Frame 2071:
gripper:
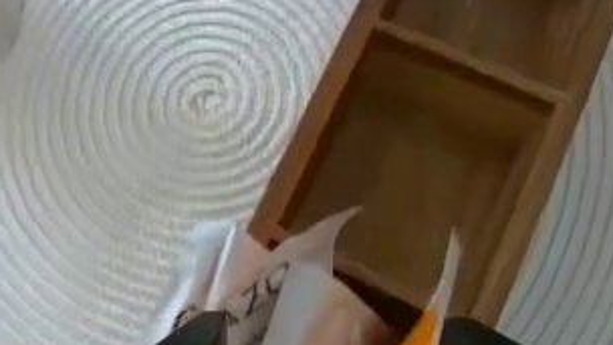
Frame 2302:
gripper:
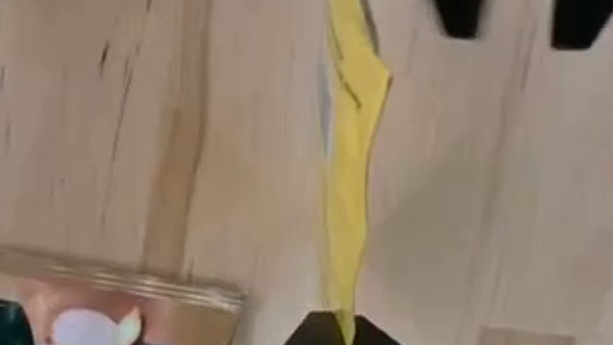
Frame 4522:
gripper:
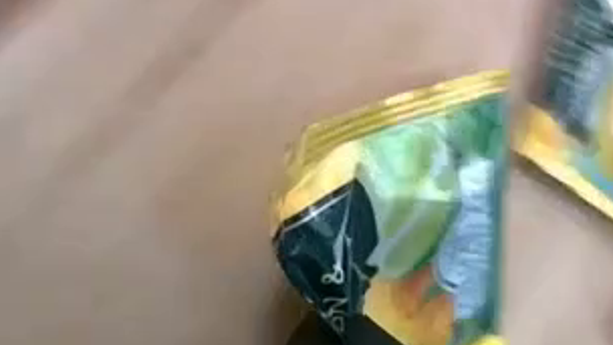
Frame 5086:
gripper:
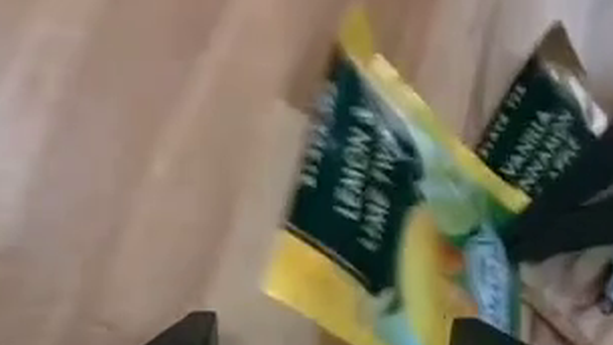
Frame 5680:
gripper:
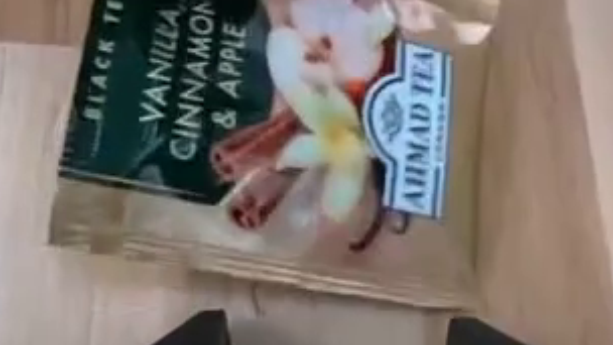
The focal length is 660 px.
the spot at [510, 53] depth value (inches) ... 5.4
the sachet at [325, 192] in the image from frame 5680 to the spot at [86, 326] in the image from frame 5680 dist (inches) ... 1.8
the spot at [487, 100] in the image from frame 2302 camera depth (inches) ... 6.9
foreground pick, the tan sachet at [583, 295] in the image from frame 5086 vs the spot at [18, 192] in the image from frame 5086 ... spot at [18, 192] in the image from frame 5086
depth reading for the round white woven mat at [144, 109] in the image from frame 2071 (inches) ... 10.3
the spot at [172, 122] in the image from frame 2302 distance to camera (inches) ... 6.2
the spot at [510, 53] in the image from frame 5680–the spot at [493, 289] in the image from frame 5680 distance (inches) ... 2.0
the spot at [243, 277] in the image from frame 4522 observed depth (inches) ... 4.0
